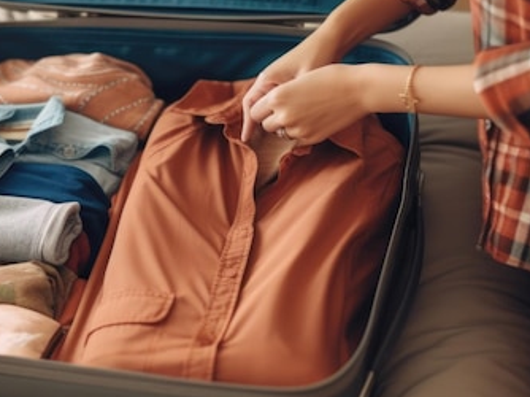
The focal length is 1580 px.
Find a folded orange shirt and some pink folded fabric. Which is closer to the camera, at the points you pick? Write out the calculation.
Folded orange shirt: at (238, 250), depth ~ 159.4 cm
Pink folded fabric: at (72, 86), depth ~ 182.9 cm
Comparison: 159.4 < 182.9
Closer: folded orange shirt
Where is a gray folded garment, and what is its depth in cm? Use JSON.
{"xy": [13, 231], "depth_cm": 164.0}
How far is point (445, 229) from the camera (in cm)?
175.1
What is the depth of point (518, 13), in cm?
142.5
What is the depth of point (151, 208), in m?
1.632
